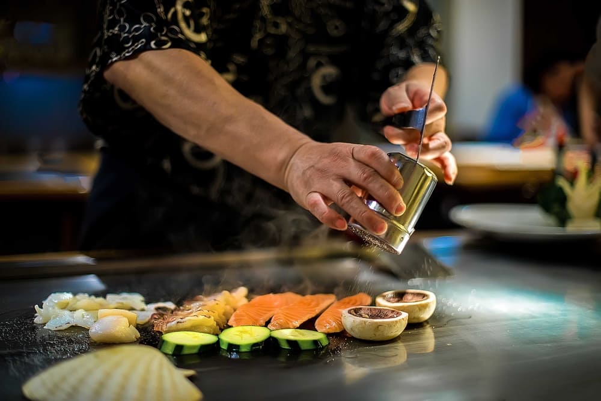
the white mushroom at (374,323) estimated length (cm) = 5.6
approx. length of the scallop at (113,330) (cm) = 4.3
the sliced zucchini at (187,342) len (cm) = 5.0
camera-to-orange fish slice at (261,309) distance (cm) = 87.7
